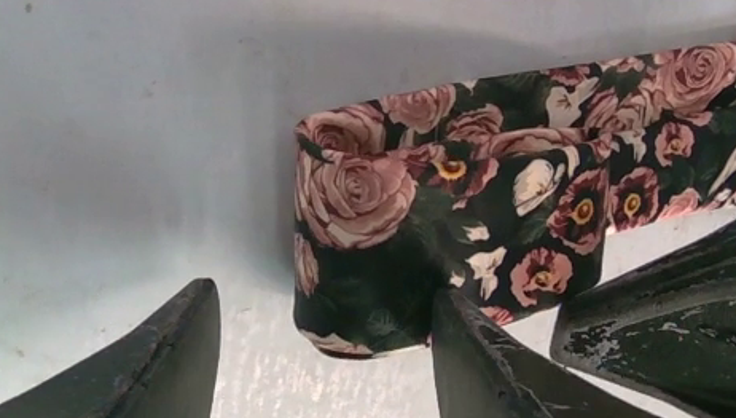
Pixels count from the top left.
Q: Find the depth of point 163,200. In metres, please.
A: 0.153 m
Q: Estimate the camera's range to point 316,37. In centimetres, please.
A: 16.3 cm
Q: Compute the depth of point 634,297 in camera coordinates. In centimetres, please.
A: 15.9 cm
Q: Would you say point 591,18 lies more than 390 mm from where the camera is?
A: no
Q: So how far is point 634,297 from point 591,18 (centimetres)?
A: 9.0 cm
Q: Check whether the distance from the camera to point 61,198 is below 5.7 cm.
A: no
